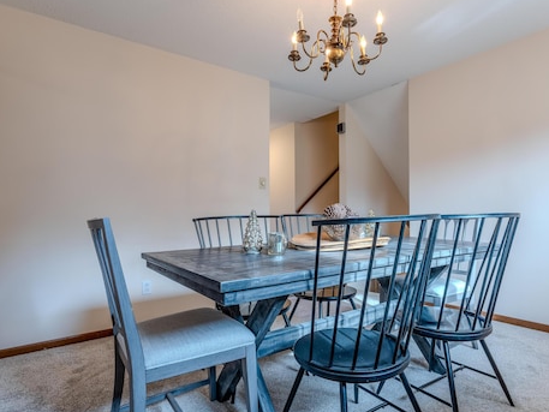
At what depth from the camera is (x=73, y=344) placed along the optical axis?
2519 mm

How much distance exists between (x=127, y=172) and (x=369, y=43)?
221 cm

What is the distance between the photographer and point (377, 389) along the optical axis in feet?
5.44

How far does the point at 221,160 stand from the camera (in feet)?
10.8

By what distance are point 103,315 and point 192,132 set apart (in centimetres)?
165

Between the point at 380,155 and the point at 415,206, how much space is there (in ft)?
4.09

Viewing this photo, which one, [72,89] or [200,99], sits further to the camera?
[200,99]

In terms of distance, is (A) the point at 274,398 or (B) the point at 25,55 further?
(B) the point at 25,55

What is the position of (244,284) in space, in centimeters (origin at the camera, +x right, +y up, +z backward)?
(-9, -25, -109)

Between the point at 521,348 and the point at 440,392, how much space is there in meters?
0.95

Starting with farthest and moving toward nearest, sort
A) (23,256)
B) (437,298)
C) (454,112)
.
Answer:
(454,112) → (23,256) → (437,298)

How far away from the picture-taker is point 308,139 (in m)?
5.79

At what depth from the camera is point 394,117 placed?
155 inches

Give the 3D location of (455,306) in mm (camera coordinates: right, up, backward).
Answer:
(1669, -926, -3043)

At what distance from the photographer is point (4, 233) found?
2371mm

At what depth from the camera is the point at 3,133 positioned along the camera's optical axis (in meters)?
2.38

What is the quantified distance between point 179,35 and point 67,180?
4.51 ft

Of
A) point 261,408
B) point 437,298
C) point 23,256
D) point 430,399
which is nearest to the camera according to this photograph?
point 261,408

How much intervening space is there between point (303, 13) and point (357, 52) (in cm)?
77

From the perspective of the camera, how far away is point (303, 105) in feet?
14.9

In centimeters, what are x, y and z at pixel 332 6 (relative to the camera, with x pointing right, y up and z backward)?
(39, 134, -232)

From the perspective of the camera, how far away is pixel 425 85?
3398mm

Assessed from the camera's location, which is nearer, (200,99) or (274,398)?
(274,398)
